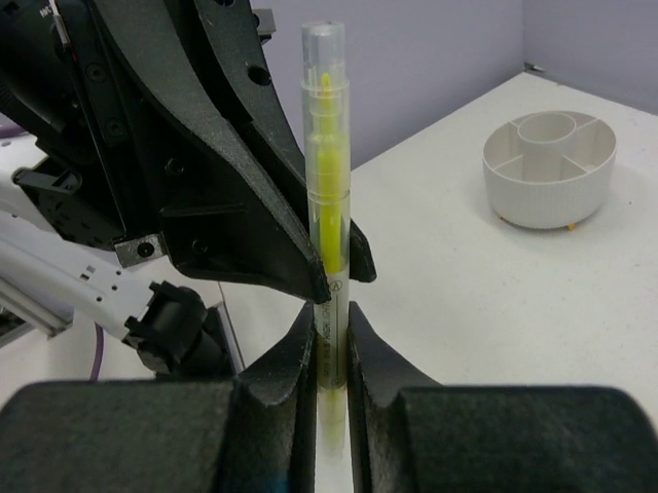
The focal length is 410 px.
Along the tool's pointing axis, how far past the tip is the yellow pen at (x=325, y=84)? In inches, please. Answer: 0.4
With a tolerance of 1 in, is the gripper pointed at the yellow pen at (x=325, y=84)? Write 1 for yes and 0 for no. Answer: 0
